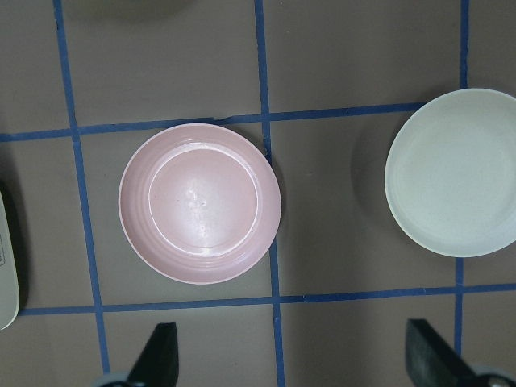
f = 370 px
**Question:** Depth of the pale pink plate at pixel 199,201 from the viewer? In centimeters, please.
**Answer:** 48.7 cm.

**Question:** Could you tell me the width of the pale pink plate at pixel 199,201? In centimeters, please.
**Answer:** 20.4 cm.

